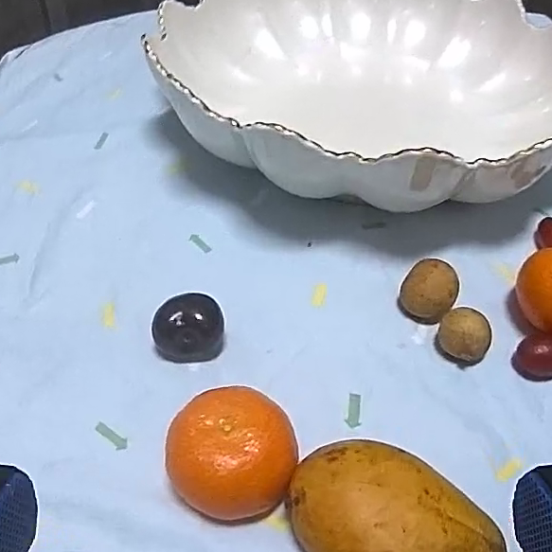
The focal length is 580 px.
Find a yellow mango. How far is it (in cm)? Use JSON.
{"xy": [396, 525], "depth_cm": 15.7}
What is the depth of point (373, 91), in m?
0.386
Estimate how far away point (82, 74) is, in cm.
41.5
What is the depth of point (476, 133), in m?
0.351
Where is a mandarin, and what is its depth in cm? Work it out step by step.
Location: (232, 452)
Endpoints: (231, 385), (231, 523)
Size in pixels = 523 - 385 = 138 px
Real size ≈ 4.5 cm
Distance = focal length * real size / size in pixels = 580 * 4.5 / 138 = 18.9 cm
